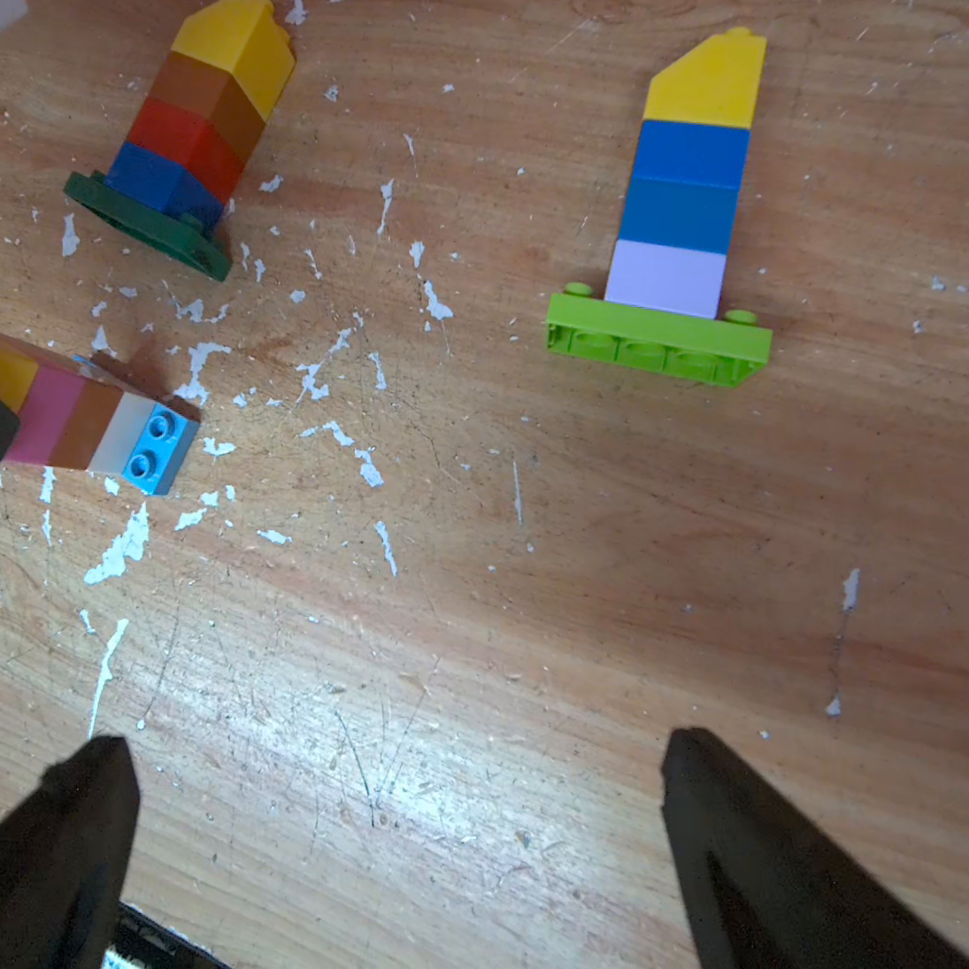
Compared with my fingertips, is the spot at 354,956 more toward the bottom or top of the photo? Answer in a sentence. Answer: The spot at 354,956 is nearer the bottom of the photo than the fingertips.
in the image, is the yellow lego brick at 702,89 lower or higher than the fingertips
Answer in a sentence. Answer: The yellow lego brick at 702,89 is higher in the image.
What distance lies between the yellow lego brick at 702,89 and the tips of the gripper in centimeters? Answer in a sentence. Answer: The yellow lego brick at 702,89 is located 20.1 cm from the end effector's fingertips.
